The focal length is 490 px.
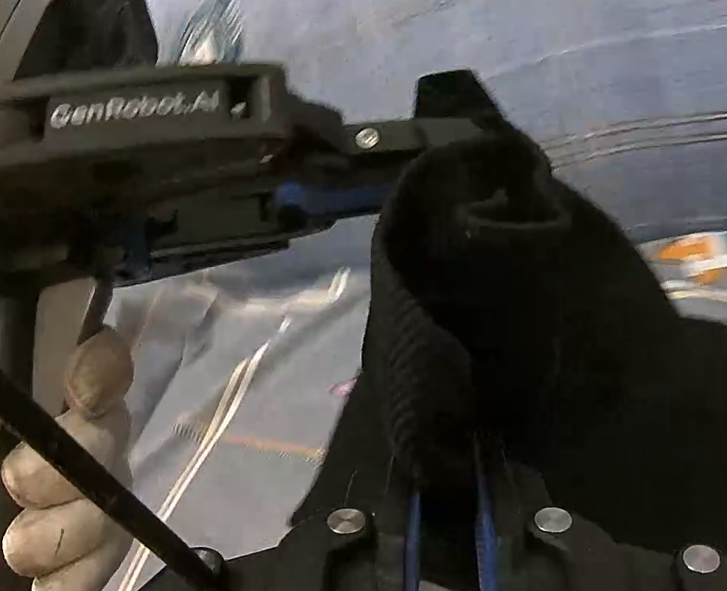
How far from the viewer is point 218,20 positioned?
47.0cm

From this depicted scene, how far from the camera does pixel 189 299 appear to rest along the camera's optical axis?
54.5 centimetres

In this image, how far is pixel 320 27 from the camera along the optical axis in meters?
0.412

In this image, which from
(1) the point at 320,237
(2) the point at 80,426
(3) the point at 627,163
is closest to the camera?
(2) the point at 80,426

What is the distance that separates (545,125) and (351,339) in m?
0.241

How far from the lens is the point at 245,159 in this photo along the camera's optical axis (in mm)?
86

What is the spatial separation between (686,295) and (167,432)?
442 mm

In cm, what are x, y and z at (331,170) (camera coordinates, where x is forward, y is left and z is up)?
(11.5, 0.8, 3.0)

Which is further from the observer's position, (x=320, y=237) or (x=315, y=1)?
(x=320, y=237)

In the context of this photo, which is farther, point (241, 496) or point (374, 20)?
point (374, 20)

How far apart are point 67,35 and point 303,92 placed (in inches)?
14.70

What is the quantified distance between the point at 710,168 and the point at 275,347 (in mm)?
397

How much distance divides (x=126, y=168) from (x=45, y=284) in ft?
0.176

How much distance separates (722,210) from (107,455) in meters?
0.413

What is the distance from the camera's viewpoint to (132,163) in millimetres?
76

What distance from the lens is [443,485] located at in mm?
94

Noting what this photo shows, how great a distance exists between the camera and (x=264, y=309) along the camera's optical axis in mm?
546

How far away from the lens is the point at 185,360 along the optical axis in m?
0.526

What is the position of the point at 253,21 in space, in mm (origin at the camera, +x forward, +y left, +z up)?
(447, 125, 286)

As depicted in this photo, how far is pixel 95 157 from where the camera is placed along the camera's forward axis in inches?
2.80

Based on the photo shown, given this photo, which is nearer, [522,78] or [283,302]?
[522,78]

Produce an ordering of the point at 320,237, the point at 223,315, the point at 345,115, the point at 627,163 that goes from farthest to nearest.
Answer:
the point at 223,315
the point at 320,237
the point at 345,115
the point at 627,163

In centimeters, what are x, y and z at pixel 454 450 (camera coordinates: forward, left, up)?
(9.8, -1.9, -3.3)
